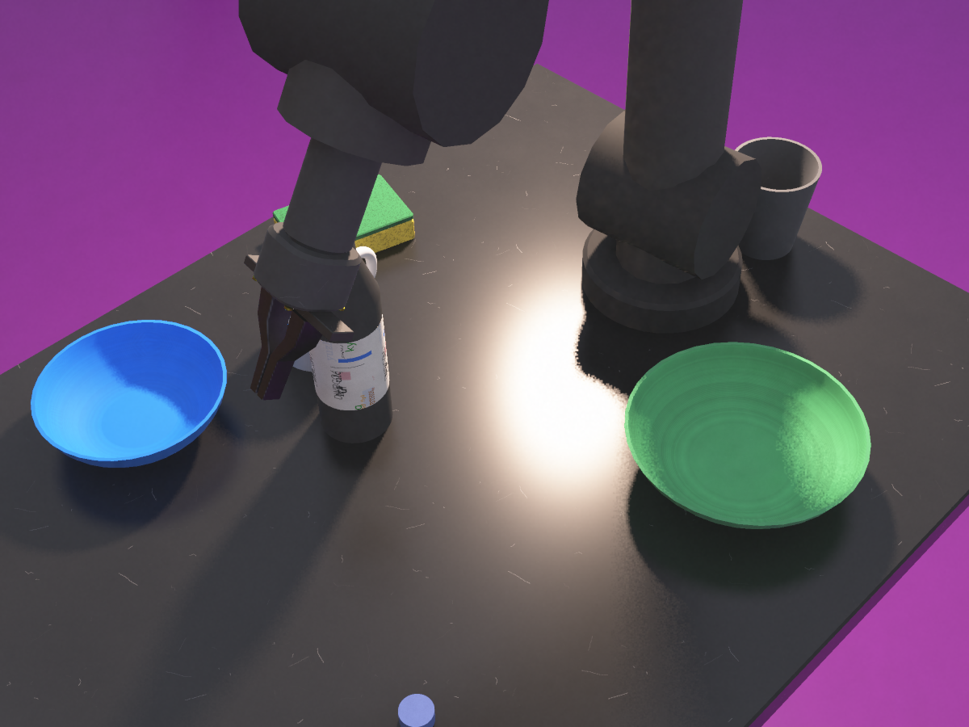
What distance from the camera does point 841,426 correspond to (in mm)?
1019

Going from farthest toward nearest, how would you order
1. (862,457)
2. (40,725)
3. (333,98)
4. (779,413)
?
(779,413)
(862,457)
(40,725)
(333,98)

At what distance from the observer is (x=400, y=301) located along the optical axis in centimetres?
116.8

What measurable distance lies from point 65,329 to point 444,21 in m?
1.986

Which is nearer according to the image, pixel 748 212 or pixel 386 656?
pixel 386 656

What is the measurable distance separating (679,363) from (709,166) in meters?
0.161

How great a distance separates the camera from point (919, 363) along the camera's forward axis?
3.615ft

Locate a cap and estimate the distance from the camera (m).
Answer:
(417, 712), 0.868 m

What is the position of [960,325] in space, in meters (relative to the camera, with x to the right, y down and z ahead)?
(0.419, -0.034, 1.133)

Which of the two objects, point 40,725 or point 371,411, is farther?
point 371,411

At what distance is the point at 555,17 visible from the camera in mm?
3173

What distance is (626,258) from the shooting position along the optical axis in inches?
44.51

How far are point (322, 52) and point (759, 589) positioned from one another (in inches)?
20.72

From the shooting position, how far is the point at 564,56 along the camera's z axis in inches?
120.13

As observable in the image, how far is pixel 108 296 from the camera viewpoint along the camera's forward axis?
2.496m

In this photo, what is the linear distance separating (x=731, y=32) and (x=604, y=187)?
0.176 meters

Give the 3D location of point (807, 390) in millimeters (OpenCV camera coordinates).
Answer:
(262, 22, 1047)

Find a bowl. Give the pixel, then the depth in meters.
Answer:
(129,393), 1.089 meters

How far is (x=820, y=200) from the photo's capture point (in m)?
2.657
